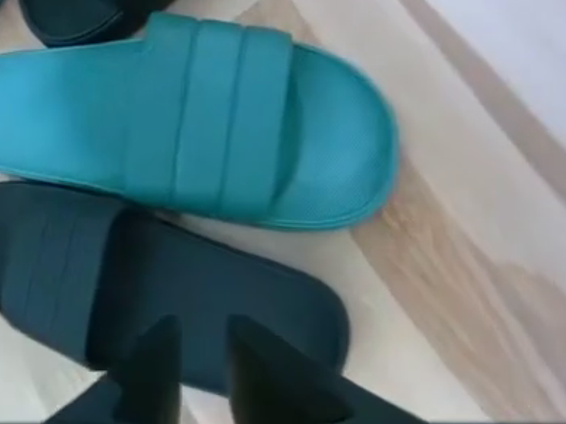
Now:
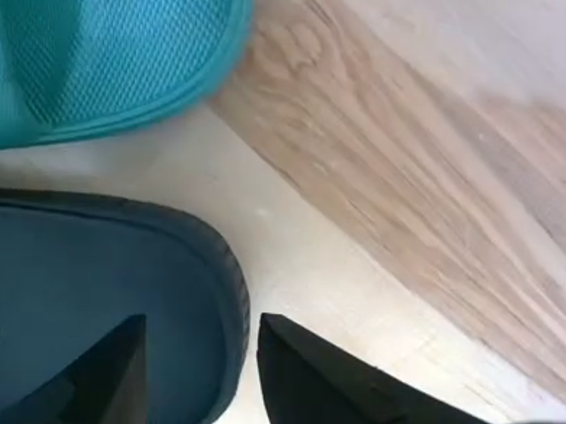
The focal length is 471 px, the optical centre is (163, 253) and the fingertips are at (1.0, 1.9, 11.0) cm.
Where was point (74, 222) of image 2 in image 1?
[266, 271]
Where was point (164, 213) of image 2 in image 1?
[312, 283]
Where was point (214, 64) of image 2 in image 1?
[363, 211]
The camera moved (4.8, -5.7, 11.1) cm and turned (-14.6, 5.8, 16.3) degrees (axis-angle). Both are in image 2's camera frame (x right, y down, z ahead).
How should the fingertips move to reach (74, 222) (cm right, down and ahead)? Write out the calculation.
In image 1: (266, 271)
Lens distortion: small
With the camera's turn undone = (266, 271) rotated by (14.6, -5.8, -16.3) degrees = (203, 128)
Disparity in x = 203 − 74 = 129 px
Pixels from centre = 203 − 163 = 40 px
Depth = (focal length × move right − pixels from centre × move ahead) ÷ disparity = (471 × 4.8 − 40 × 11.1) ÷ 129 = (2260.8 − 444) ÷ 129 = 1816.8 ÷ 129 = 14.1 cm
Right of the camera = (x − centre x) × depth ÷ focal length = (74 − 163) × 14.1 ÷ 471 = -2.7 cm
Down from the camera = (y − centre y) × depth ÷ focal length = (222 − 253) × 14.1 ÷ 471 = -0.9 cm
Offset = (right, down, depth) − fingertips = (-2.7, -0.9, 14.1) − (1.0, 1.9, 11.0) = (-3.7, -2.8, 3.1) cm
Would closing now pinch that exact spot? no
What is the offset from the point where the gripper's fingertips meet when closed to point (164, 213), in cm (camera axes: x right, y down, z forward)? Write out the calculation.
In image 1: (312, 283)
Lens distortion: small
With the camera's turn undone = (312, 283) rotated by (14.6, -5.8, -16.3) degrees = (250, 127)
Disparity in x = 250 − 164 = 86 px
Pixels from centre = 250 − 163 = 87 px
Depth = (focal length × move right − pixels from centre × move ahead) ÷ disparity = (471 × 4.8 − 87 × 11.1) ÷ 86 = (2260.8 − 965.7) ÷ 86 = 1295.1 ÷ 86 = 15.1 cm
Right of the camera = (x − centre x) × depth ÷ focal length = (164 − 163) × 15.1 ÷ 471 = 0.0 cm
Down from the camera = (y − centre y) × depth ÷ focal length = (213 − 253) × 15.1 ÷ 471 = -1.3 cm
Offset = (right, down, depth) − fingertips = (0.0, -1.3, 15.1) − (1.0, 1.9, 11.0) = (-1.0, -3.2, 4.1) cm
Would closing now pinch that exact spot? no
